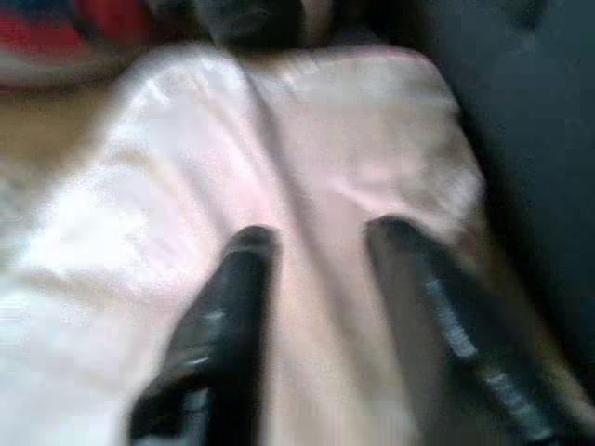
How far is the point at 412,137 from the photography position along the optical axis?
0.278 meters

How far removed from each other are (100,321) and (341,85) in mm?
246

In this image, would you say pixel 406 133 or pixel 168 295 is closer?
pixel 168 295

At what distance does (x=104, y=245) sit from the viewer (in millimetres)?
229

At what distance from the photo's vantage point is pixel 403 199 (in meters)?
0.242

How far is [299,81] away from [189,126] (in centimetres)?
10.2

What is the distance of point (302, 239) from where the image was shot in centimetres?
22.3

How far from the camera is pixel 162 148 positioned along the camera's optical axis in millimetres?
278

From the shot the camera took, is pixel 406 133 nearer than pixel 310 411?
No

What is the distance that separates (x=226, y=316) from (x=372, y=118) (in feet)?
0.829

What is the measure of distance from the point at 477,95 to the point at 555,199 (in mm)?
127

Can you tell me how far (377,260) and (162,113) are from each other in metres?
0.261

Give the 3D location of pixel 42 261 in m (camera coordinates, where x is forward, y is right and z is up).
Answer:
(0.224, -0.152, -0.026)

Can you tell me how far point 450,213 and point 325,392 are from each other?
139 mm

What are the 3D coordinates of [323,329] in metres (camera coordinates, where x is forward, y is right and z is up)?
(0.188, 0.014, -0.056)

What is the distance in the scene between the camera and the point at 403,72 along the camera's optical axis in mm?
320

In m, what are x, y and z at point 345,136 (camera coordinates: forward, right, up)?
(0.276, 0.037, 0.061)

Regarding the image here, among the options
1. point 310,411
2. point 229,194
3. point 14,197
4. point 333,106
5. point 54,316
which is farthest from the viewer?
point 14,197

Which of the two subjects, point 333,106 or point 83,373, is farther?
point 333,106

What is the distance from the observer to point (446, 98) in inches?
12.68

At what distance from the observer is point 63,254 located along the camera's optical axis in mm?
227

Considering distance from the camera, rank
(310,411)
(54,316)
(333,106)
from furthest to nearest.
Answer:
(333,106) > (54,316) > (310,411)

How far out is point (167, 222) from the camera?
0.236 m
